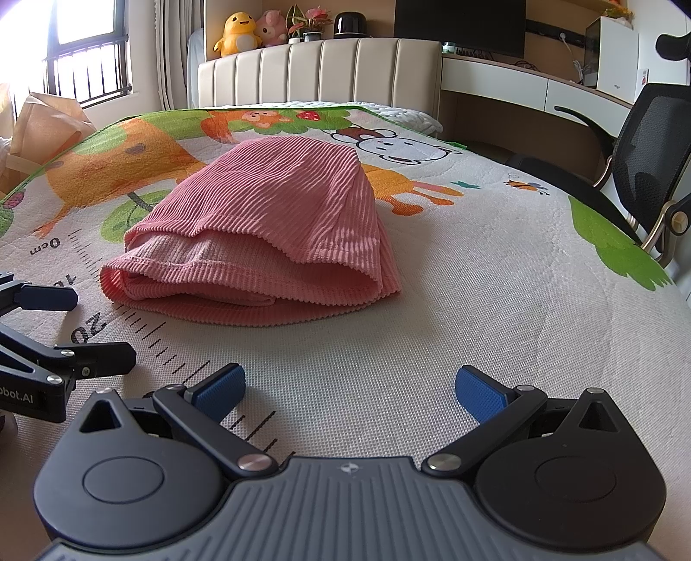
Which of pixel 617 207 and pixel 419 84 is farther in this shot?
pixel 419 84

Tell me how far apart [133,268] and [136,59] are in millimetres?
3013

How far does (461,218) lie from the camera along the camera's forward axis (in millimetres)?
294

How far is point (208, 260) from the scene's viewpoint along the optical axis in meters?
0.174

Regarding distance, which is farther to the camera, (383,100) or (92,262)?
(383,100)

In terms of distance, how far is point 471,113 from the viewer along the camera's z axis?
147.3 centimetres

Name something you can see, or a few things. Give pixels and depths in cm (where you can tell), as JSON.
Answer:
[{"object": "pink ribbed garment", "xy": [268, 241], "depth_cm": 17.3}, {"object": "black office chair", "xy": [648, 168]}, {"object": "padded headboard", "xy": [319, 73], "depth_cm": 127.1}, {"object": "printed bed mat", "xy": [475, 302], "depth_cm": 19.8}, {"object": "window", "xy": [73, 47]}]

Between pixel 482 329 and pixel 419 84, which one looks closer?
pixel 482 329

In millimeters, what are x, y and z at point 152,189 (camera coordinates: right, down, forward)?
(-274, -153, 372)

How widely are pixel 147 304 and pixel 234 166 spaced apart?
0.127 m

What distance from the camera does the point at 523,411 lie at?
0.074 metres

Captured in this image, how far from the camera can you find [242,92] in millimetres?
1523

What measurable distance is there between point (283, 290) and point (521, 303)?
0.504 feet

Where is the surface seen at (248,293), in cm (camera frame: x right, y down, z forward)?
(-5.8, -0.3, 18.0)

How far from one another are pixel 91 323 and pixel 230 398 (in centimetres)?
15.8

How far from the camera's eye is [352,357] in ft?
0.548

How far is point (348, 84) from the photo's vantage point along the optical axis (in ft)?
4.099

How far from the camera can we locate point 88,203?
1.056ft
